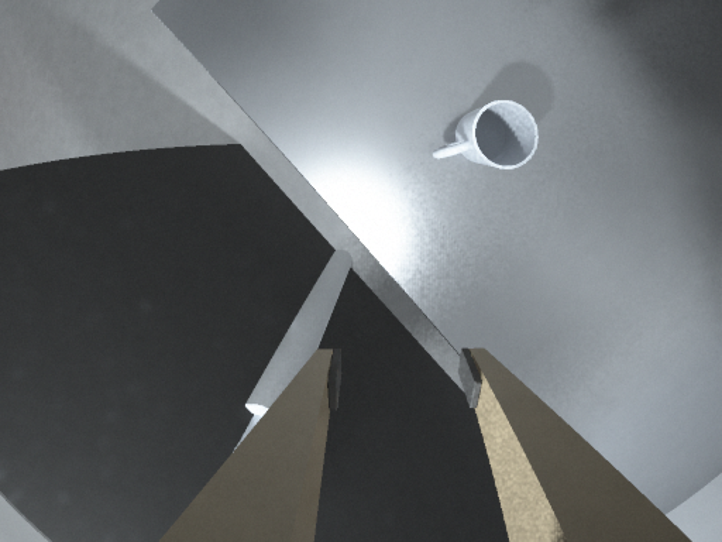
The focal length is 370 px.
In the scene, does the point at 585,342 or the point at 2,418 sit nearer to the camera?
the point at 2,418

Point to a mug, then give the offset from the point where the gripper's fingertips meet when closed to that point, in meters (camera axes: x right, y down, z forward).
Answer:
[495,136], offset (0.149, -0.193, 0.285)

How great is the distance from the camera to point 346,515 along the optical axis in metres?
0.555

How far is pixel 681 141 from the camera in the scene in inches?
14.50

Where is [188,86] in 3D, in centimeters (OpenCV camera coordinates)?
(-70.5, -75.1, 126.2)

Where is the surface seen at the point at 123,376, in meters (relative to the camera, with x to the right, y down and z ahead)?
(-0.317, 0.140, 0.408)

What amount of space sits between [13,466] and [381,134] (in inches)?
22.04

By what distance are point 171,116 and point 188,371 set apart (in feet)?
4.090

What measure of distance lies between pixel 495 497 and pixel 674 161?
120.4 cm

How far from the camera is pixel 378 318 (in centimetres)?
132.9

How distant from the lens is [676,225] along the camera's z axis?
1.341 feet

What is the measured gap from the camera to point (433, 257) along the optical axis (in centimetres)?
46.8

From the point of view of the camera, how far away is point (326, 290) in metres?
1.048

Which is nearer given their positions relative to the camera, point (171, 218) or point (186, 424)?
point (186, 424)

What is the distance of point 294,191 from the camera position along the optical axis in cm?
137.0

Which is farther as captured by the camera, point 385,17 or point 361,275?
point 361,275

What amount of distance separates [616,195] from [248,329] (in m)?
0.677

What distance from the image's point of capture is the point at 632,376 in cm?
49.7
